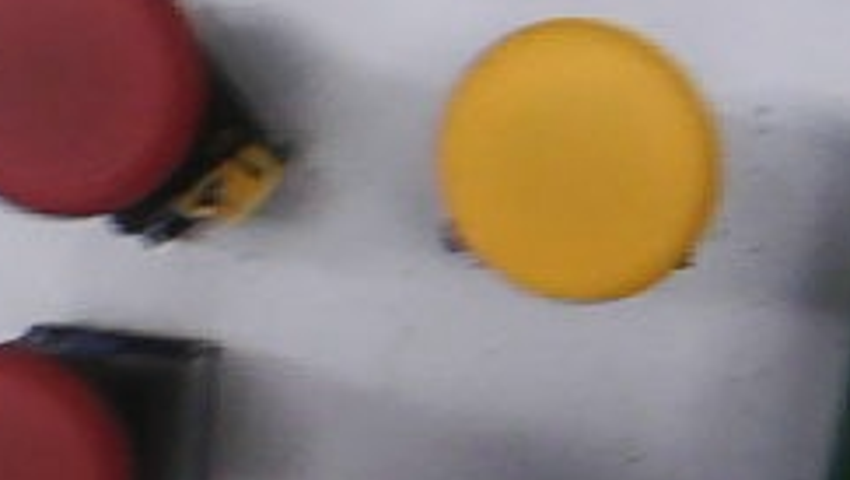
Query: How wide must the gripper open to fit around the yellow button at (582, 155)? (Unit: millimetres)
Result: approx. 38 millimetres
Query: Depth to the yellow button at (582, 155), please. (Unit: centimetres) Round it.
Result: approx. 23 centimetres
